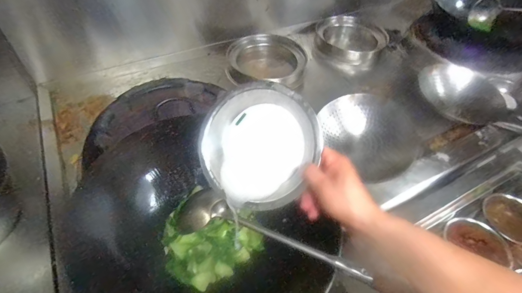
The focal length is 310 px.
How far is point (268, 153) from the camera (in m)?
0.463
